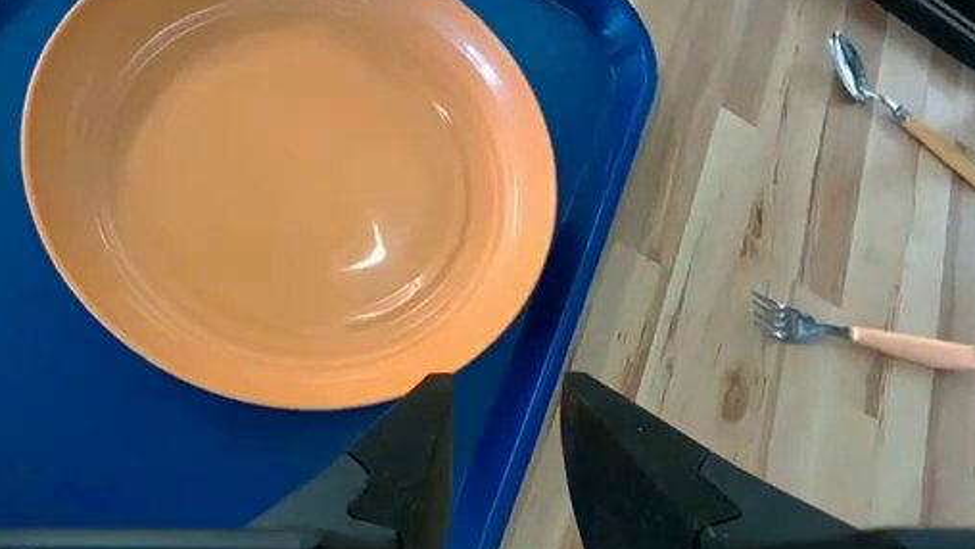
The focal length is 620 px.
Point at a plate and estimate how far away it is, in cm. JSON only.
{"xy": [290, 164], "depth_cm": 32.3}
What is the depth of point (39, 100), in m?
0.27
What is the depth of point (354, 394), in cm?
27.4
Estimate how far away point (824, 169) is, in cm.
46.7
